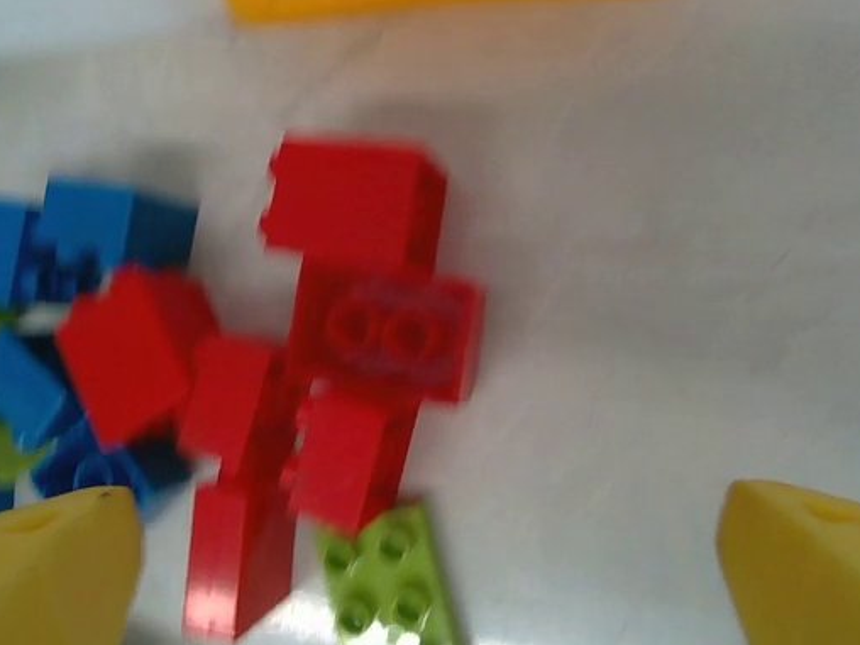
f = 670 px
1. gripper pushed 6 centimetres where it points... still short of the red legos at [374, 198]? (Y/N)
Y
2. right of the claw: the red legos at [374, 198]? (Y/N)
N
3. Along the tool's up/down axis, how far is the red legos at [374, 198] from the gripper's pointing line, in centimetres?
up 1.4
